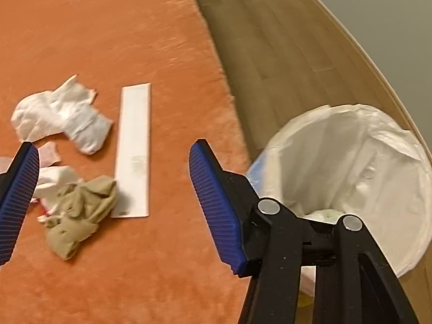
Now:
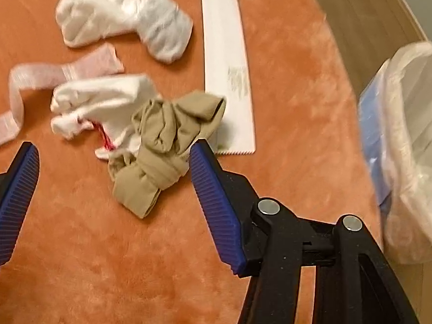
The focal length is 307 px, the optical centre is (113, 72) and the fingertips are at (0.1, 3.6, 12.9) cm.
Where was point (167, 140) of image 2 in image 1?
[76, 209]
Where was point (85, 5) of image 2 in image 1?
[31, 115]
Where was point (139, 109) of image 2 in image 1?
[61, 190]
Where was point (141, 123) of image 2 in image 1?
[61, 198]
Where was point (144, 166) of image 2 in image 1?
[64, 226]
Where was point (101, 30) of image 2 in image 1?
[44, 131]
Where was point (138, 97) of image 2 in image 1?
[59, 182]
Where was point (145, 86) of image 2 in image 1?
[66, 174]
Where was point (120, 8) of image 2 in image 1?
[58, 113]
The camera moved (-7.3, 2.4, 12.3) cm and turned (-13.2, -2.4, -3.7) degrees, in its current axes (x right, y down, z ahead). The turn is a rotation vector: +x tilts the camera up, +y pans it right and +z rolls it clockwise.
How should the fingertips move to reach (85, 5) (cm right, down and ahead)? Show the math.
In image 1: (31, 115)
Lens distortion: too large to triangulate
Depth ~ 31.6 cm
Right of the camera ~ -3.0 cm
Down from the camera ~ -7.0 cm
From the fingertips = (right, down, depth) - fingertips = (-3.0, -7.0, 31.6) - (0.1, 3.6, 12.9) = (-3.1, -10.6, 18.7) cm
Between the fingers? no
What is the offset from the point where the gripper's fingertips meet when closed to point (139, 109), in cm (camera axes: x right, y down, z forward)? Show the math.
In image 1: (61, 190)
Lens distortion: too large to triangulate
Depth ~ 23.7 cm
Right of the camera = (x - centre x) * depth / focal length = (139 - 113) * 23.7 / 307 = 2.0 cm
Down from the camera = (y - centre y) * depth / focal length = (109 - 72) * 23.7 / 307 = 2.9 cm
From the fingertips = (right, down, depth) - fingertips = (2.0, 2.9, 23.7) - (0.1, 3.6, 12.9) = (1.9, -0.7, 10.8) cm
Between the fingers? no
